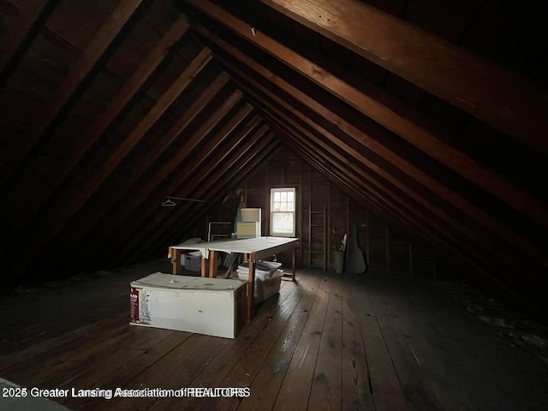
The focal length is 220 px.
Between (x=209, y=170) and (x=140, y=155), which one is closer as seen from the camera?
(x=140, y=155)

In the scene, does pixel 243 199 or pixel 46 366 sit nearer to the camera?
pixel 46 366

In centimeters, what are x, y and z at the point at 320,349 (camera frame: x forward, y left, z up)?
(189, -40, -122)

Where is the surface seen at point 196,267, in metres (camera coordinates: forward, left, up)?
(5.07, 1.76, -1.41)

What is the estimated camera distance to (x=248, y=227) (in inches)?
170

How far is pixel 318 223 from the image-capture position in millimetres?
5488

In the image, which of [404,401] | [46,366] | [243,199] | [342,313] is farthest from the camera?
[243,199]

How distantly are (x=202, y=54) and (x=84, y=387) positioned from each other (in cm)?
297

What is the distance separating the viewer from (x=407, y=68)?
688mm

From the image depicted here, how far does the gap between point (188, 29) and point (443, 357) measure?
3.58 meters

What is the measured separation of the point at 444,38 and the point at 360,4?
0.29 metres

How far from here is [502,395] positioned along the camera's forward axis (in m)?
1.42

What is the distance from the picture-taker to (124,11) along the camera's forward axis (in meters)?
1.72

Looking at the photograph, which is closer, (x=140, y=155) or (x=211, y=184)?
(x=140, y=155)

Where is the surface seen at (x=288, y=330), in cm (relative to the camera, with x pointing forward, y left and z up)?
(223, -14, -126)

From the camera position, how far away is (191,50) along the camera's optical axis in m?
2.34

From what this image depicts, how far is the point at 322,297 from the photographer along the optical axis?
3.30m

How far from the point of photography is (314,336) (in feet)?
6.95

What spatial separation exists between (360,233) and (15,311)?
567cm

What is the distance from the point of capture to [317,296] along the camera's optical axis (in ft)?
10.9

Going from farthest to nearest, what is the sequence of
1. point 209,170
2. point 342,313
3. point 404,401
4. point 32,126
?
point 209,170, point 342,313, point 32,126, point 404,401

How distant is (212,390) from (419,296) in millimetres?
3302

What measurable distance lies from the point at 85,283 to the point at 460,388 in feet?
16.1
